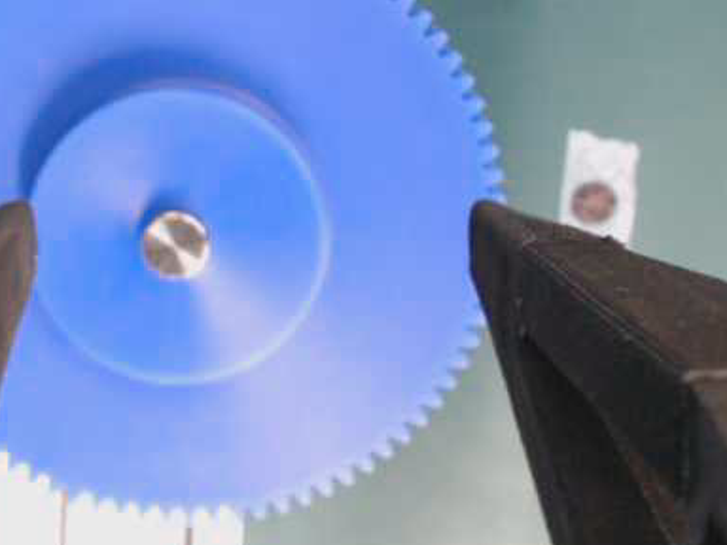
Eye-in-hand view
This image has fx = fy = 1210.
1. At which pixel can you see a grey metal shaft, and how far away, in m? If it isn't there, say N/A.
(177, 243), 0.190 m
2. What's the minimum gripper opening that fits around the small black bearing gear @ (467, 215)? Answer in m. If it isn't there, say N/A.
N/A
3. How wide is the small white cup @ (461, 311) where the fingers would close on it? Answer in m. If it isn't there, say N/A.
N/A
